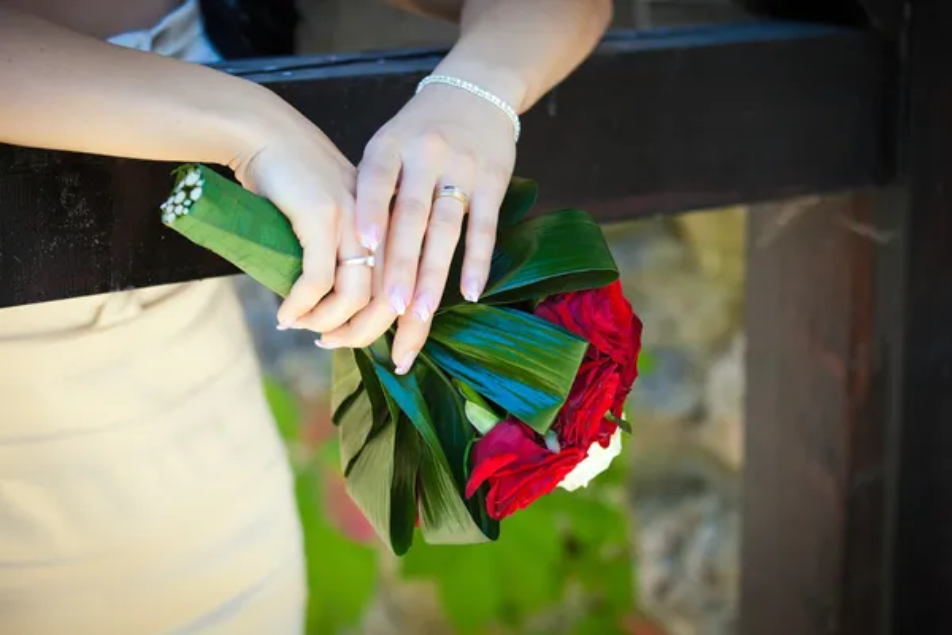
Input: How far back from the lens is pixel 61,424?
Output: 119.1 cm
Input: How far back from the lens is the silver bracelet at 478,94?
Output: 108.0 cm
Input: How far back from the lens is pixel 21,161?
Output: 105.7 cm
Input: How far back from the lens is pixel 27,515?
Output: 119.5 cm
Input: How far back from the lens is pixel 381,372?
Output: 105.3 cm
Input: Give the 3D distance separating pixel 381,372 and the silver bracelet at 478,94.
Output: 17.4 cm
